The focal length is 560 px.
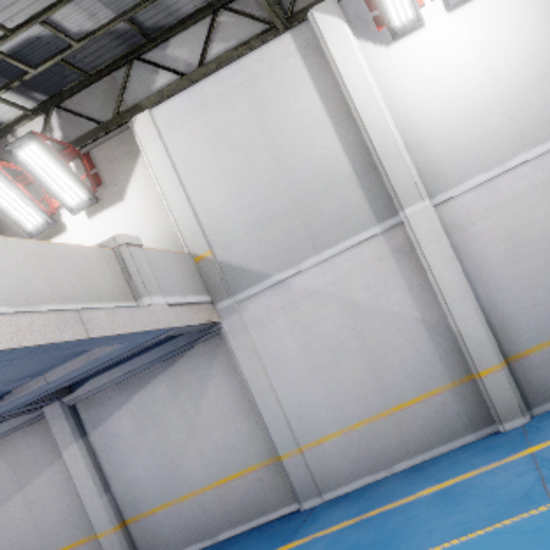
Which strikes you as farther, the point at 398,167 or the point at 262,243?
the point at 262,243

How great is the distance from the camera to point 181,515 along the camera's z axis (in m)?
11.2

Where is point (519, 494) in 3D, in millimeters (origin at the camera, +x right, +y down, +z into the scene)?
(2860, 2578, 6055)

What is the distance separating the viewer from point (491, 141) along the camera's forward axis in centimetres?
920

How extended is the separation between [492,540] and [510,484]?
4.57ft

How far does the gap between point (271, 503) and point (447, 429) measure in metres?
3.68

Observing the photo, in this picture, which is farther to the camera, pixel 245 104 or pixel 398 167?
pixel 245 104

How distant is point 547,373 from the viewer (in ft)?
28.8

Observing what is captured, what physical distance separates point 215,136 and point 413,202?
3951mm

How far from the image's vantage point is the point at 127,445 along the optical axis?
1164 centimetres

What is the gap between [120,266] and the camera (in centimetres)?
897

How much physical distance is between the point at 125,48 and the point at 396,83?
16.9ft

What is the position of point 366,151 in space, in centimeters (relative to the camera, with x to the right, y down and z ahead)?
(167, -215, 994)

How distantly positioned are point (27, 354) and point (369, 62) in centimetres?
712

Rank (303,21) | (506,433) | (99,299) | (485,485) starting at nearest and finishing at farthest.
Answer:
(485,485) < (99,299) < (506,433) < (303,21)

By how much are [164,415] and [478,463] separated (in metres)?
6.20

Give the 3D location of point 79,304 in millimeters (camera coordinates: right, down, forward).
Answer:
(-2395, 410, 7717)

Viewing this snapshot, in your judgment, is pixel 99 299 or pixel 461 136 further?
pixel 461 136

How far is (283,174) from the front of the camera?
10448 mm

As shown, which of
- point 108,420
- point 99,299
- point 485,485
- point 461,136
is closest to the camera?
point 485,485

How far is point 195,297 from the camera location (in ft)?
33.8

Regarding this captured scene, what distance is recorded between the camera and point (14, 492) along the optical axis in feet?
41.0

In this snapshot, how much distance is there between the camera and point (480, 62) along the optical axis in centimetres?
930
